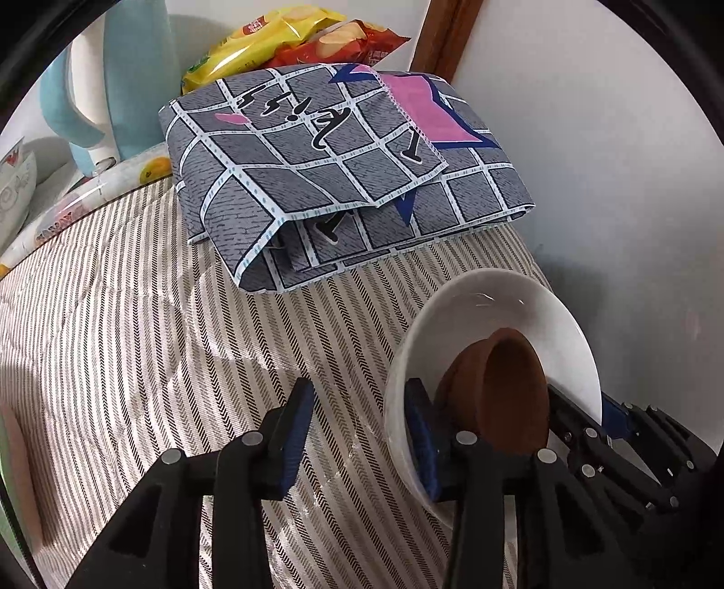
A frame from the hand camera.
The range from the camera to the grey-and-white striped tablecloth at column 136, row 326 is 132 millimeters.
Depth-wise, the point at column 133, row 390 exceeds the point at column 398, row 432 by 35 millimeters.
From where the picture was taken, the round white ceramic bowl at column 457, row 316 is about 122 millimeters away.
The actual distance between the point at column 379, row 244 and the grey-and-white striped tablecloth at column 136, row 326 is close to 168 millimeters.
